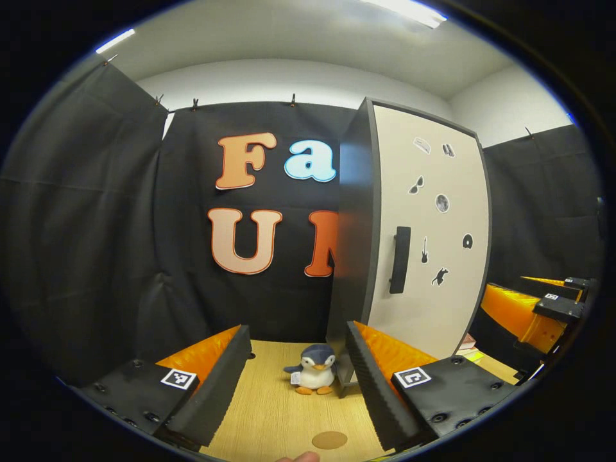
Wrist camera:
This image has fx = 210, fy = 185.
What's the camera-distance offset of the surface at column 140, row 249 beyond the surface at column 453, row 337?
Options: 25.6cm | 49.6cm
25.6cm
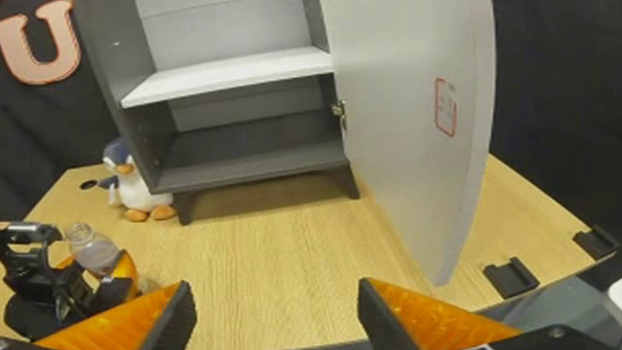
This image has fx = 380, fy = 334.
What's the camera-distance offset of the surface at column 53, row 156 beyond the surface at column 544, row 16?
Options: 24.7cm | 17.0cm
17.0cm
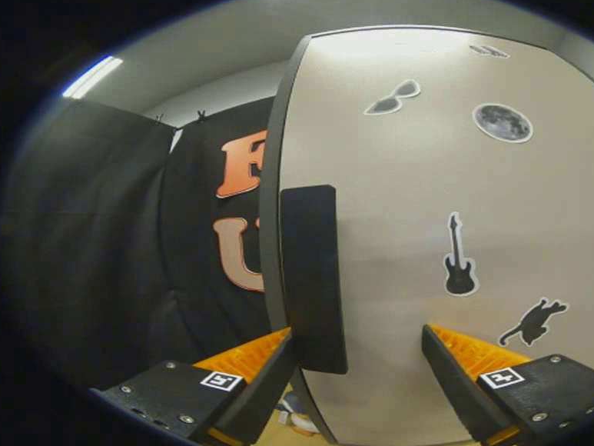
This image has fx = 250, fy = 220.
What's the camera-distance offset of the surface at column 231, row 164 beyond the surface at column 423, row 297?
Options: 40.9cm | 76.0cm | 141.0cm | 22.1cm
76.0cm
